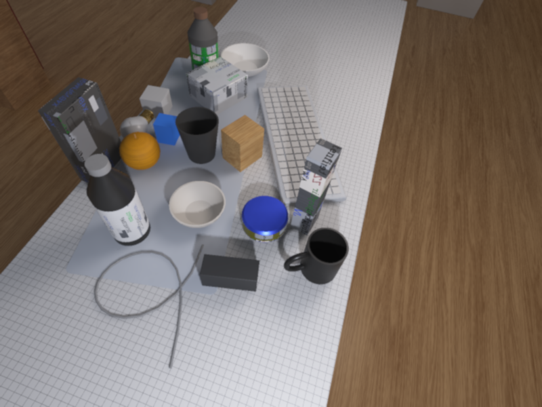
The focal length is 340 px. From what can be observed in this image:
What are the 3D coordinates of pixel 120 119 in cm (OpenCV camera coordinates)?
(-76.5, -42.8, 170.4)

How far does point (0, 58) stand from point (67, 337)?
1634mm

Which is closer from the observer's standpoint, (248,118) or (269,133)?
(248,118)

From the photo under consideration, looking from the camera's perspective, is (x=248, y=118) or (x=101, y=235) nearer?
(x=101, y=235)

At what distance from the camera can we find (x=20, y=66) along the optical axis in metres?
1.633

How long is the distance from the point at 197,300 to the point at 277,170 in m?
0.301

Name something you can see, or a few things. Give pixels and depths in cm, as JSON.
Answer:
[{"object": "bulb", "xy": [137, 123], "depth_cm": 68.9}, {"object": "mug", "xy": [325, 251], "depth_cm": 60.2}, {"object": "box", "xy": [314, 184], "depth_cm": 51.0}]

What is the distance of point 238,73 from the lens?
2.584 ft

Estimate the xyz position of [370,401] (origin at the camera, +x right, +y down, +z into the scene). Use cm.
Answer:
(31.4, 62.8, 106.4)

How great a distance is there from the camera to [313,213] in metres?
0.564

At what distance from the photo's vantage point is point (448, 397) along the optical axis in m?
1.087

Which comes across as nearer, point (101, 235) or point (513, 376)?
point (101, 235)

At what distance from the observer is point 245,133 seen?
65.2 cm

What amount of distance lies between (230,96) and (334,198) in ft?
1.148

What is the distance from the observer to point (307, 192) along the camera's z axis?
1.745ft

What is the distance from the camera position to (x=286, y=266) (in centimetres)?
53.4

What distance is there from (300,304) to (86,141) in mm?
463

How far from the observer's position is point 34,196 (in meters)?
1.406
